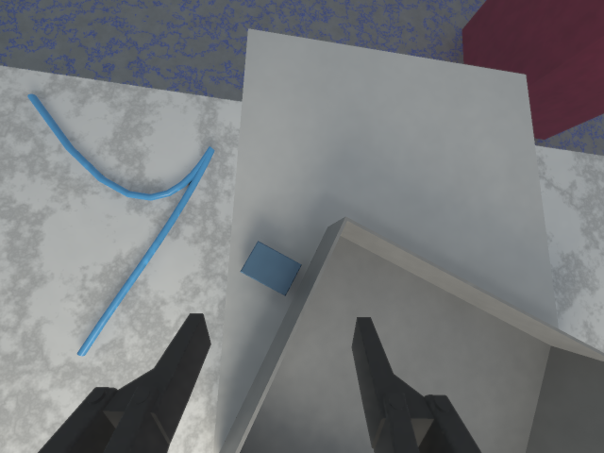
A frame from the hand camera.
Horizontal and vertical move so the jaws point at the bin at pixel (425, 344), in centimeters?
14.7 centimetres right / 13.5 centimetres down

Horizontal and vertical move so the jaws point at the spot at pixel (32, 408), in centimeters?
22.7 centimetres left / 13.6 centimetres down

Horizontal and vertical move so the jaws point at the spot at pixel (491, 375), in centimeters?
22.5 centimetres right / 17.1 centimetres down

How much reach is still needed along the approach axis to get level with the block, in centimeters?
approximately 10.5 centimetres

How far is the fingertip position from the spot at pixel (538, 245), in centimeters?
approximately 36.9 centimetres

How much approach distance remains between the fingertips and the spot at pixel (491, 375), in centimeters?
approximately 7.9 centimetres

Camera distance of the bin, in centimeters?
approximately 25.5 centimetres

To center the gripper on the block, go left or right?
left

